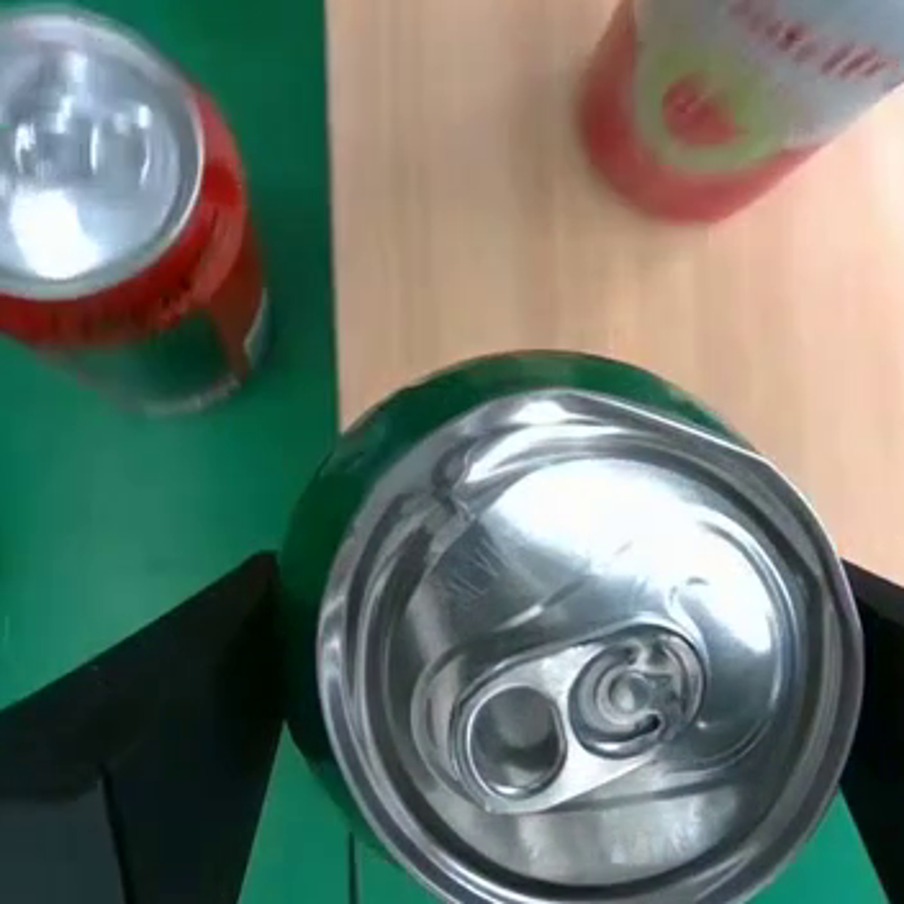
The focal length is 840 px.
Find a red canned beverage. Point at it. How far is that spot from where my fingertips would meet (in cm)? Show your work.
Where the fingertips would meet: pixel (564, 597), depth ≈ 10.9 cm
Red canned beverage: pixel (62, 150), depth ≈ 15.2 cm
Ahead = object depth - fingertip depth = 15.2 - 10.9 = 4.3 cm
Right of the fingertips ≈ -8.7 cm
Down from the fingertips ≈ -7.4 cm
Distance = sqrt(ahead^2 + right^2 + down^2) = sqrt(4.3^2 + (-8.7)^2 + (-7.4)^2) = 12.2 cm
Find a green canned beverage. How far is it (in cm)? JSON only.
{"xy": [571, 615], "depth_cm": 7.7}
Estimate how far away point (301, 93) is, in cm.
28.2
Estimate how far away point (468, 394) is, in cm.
8.0
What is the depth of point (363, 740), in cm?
7.7
